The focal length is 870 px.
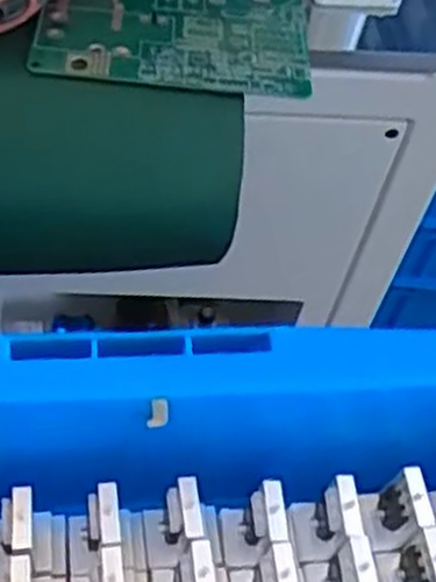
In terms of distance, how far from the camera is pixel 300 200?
2.239ft

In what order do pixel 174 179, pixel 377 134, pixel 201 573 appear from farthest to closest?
pixel 377 134, pixel 174 179, pixel 201 573

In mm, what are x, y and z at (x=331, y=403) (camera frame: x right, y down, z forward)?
(45, 45, 361)

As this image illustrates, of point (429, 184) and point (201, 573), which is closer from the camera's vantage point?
point (201, 573)

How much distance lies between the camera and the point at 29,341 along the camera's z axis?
13.66 inches

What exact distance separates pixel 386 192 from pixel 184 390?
14.92 inches

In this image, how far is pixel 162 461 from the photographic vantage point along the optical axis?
0.365 metres

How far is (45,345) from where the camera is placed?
0.348m

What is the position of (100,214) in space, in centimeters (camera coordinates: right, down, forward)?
(-5.2, -3.4, 38.1)

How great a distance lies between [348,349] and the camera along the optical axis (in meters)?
0.364

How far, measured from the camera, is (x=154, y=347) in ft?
1.172

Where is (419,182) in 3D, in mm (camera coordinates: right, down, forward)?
(152, -83, 673)

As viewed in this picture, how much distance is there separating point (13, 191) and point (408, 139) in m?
0.351

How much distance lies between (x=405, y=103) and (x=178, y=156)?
285mm

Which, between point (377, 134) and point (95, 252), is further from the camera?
point (377, 134)

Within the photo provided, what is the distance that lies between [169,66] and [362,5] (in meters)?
0.275

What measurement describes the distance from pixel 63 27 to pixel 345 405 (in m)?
0.203

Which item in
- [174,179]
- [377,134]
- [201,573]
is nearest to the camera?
[201,573]

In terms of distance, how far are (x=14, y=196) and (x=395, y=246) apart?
0.418 m

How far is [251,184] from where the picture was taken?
666 mm

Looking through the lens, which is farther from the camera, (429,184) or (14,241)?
(429,184)

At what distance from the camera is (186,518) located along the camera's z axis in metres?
0.354

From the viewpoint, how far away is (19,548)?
13.47 inches
